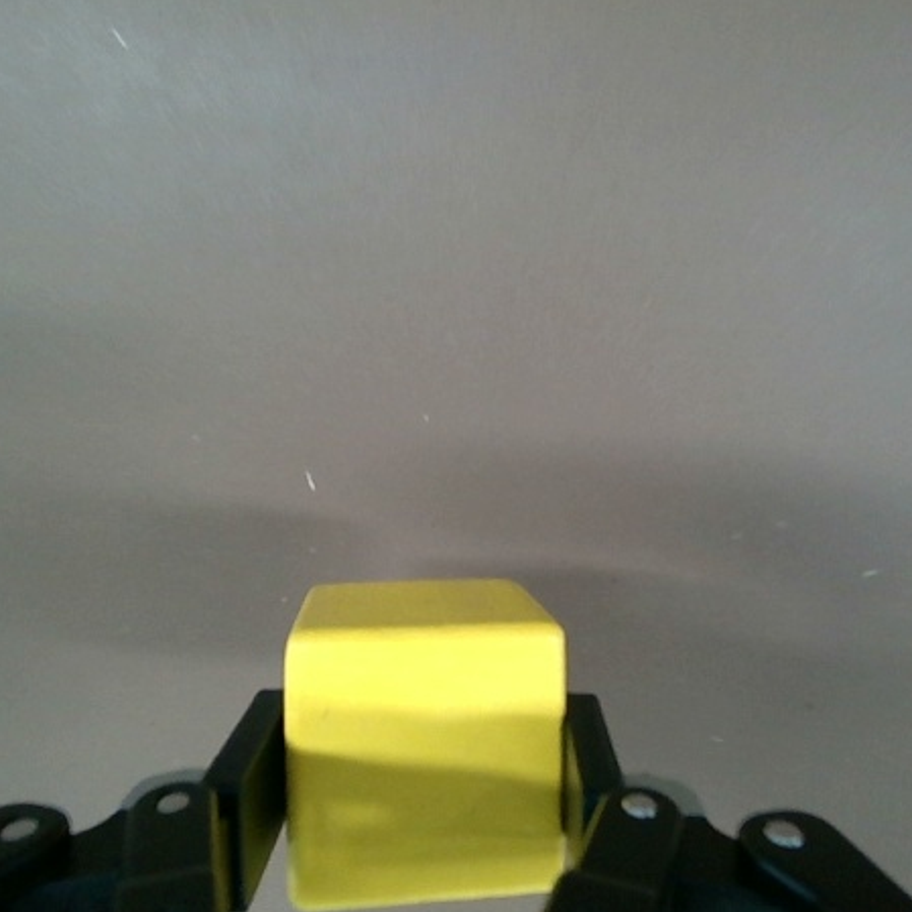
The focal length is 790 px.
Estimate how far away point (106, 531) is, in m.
0.259
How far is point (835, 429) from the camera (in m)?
0.254
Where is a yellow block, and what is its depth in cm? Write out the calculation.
Position in the image: (423, 685)
Edge pixels: (287, 747), (559, 740)
Size in the image = sqrt((559 - 287)^2 + (747 - 740)^2) = 272 px
Actual size: about 4.8 cm
Distance from the camera = focal length * actual size / size in the image = 790 * 4.8 / 272 = 13.9 cm
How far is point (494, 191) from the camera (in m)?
0.238
